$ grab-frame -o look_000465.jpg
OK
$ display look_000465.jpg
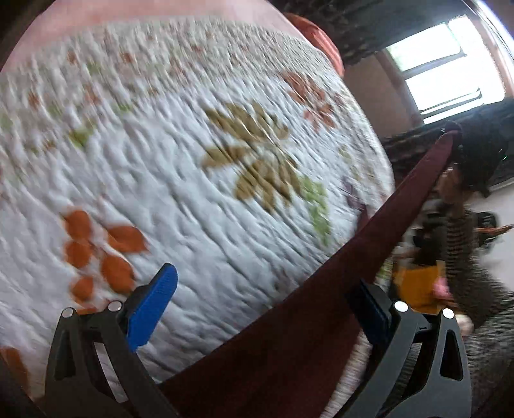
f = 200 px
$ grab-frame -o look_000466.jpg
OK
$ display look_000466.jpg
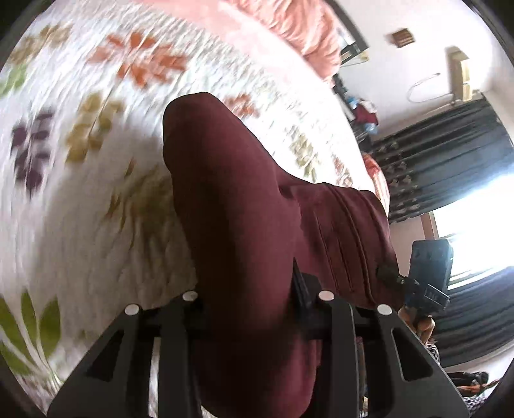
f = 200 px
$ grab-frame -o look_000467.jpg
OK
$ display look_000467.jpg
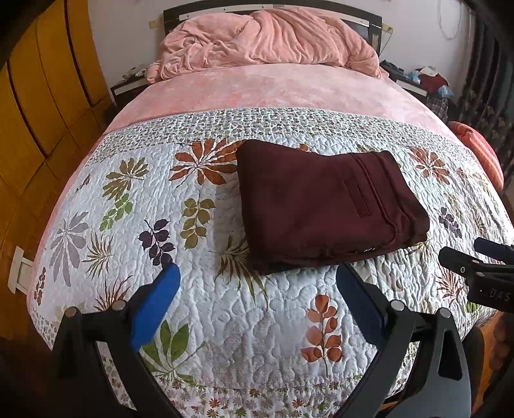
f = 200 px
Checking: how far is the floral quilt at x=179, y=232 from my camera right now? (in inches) roughly 11.7 inches
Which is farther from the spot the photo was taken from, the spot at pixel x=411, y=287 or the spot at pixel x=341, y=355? the spot at pixel x=411, y=287
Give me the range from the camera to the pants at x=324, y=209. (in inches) roughly 10.0 inches
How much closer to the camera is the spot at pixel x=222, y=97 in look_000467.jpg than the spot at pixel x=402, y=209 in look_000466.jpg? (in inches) 58.7 inches
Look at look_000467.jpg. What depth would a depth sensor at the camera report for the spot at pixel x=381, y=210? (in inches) roughly 9.9 inches
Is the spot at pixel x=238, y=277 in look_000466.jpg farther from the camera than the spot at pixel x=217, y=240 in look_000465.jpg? no
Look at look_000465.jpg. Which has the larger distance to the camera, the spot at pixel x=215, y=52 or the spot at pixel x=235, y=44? the spot at pixel x=235, y=44
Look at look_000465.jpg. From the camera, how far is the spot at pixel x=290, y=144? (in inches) roughly 10.1 inches
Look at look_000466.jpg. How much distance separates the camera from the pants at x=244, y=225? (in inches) roughly 3.4 inches
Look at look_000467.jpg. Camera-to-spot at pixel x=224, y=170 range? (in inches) roughly 14.7 inches
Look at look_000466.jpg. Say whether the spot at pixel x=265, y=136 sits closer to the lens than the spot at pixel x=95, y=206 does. no
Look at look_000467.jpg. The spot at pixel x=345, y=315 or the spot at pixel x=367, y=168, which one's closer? the spot at pixel x=345, y=315
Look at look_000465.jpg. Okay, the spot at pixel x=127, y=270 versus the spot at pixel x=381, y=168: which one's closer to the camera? the spot at pixel x=127, y=270
